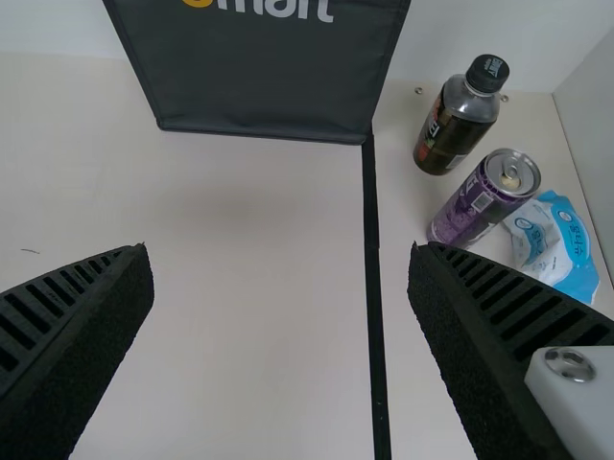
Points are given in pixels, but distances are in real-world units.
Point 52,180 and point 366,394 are 468 millimetres apart.
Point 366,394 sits 401 millimetres from the camera.
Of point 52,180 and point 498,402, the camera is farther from point 52,180.
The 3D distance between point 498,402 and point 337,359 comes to 368 millimetres.
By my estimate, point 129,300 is 99 millimetres from the camera.
